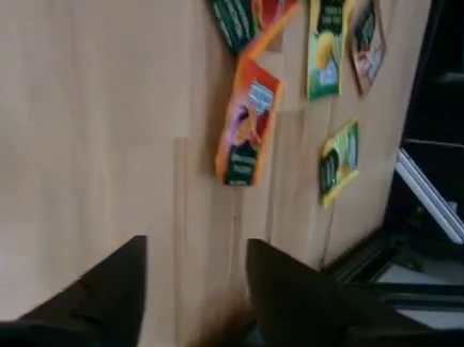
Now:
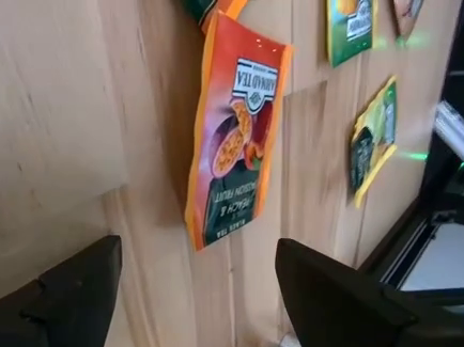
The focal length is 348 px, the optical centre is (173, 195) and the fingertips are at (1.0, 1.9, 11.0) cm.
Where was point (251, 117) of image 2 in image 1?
[256, 117]
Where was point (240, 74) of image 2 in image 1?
[253, 89]
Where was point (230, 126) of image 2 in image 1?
[244, 116]
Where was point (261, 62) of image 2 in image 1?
[265, 86]
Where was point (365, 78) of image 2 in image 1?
[333, 115]
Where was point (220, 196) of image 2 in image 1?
[234, 157]
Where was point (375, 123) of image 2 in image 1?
[341, 148]
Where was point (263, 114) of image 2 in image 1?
[263, 117]
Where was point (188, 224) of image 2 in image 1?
[216, 167]
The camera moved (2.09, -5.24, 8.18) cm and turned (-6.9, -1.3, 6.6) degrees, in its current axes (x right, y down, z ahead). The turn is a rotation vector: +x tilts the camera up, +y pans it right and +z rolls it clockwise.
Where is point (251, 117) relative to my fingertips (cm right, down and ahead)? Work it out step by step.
Match in image 1: (256, 117)
Lens distortion: small
Without the rotation = (256, 117) rotated by (6.9, 1.3, -6.6) degrees = (255, 61)
Parallax in y = 61 − 117 = -56 px
Pixels from centre = 61 − 195 = -134 px
Depth = (focal length × move down − pixels from centre × move ahead) ÷ parallax = (348 × (-5.24) − (-134) × 8.18) ÷ (-56) = (-1823.52 − (-1096.12)) ÷ (-56) = -727.4 ÷ (-56) = 13.0 cm
Right of the camera = (x − centre x) × depth ÷ focal length = (251 − 173) × 13.0 ÷ 348 = 2.9 cm
Down from the camera = (y − centre y) × depth ÷ focal length = (117 − 195) × 13.0 ÷ 348 = -2.9 cm
Offset = (right, down, depth) − fingertips = (2.9, -2.9, 13.0) − (1.0, 1.9, 11.0) = (1.9, -4.8, 2.0) cm
Between the fingers? no
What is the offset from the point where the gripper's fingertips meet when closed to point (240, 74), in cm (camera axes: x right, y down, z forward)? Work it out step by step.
Match in image 1: (253, 89)
Lens distortion: small
Without the rotation = (253, 89) rotated by (6.9, 1.3, -6.6) degrees = (249, 31)
Parallax in y = 31 − 74 = -43 px
Pixels from centre = 31 − 195 = -164 px
Depth = (focal length × move down − pixels from centre × move ahead) ÷ parallax = (348 × (-5.24) − (-164) × 8.18) ÷ (-43) = (-1823.52 − (-1341.52)) ÷ (-43) = -482 ÷ (-43) = 11.2 cm
Right of the camera = (x − centre x) × depth ÷ focal length = (240 − 173) × 11.2 ÷ 348 = 2.2 cm
Down from the camera = (y − centre y) × depth ÷ focal length = (74 − 195) × 11.2 ÷ 348 = -3.9 cm
Offset = (right, down, depth) − fingertips = (2.2, -3.9, 11.2) − (1.0, 1.9, 11.0) = (1.2, -5.8, 0.2) cm
Between the fingers? no
